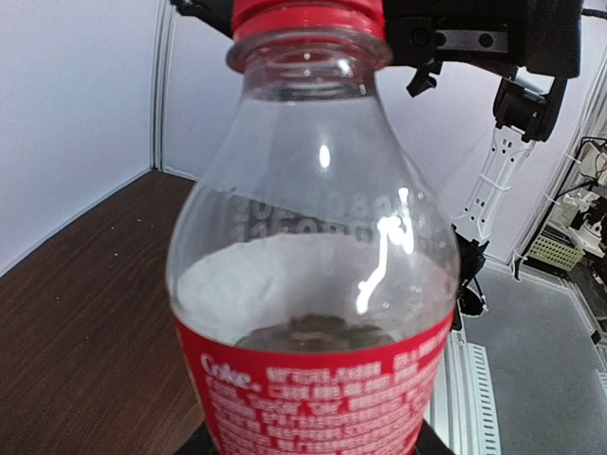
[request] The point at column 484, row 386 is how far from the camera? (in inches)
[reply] Around 16.5 inches
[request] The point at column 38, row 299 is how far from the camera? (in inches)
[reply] Around 14.4 inches
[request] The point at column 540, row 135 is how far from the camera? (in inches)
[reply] Around 13.9 inches
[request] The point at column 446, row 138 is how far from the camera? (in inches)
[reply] Around 25.2 inches
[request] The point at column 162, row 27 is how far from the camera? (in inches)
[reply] Around 24.2 inches
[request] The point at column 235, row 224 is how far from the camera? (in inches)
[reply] Around 2.0 inches
